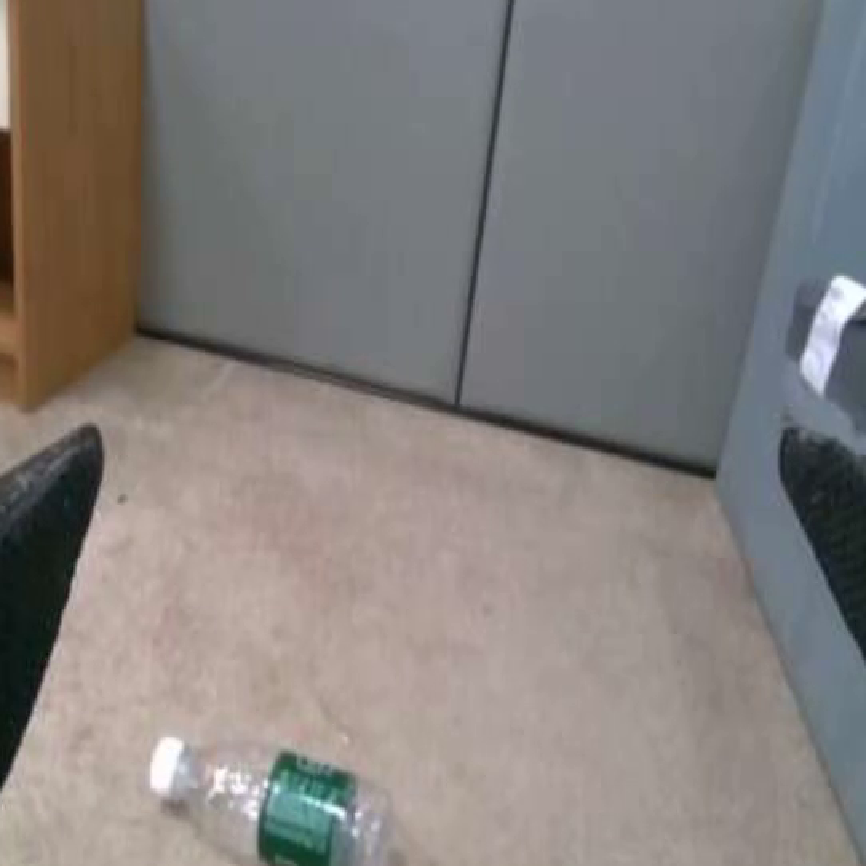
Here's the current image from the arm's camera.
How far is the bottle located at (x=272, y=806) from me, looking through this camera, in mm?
513 mm
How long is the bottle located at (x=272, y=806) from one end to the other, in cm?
18.1 cm
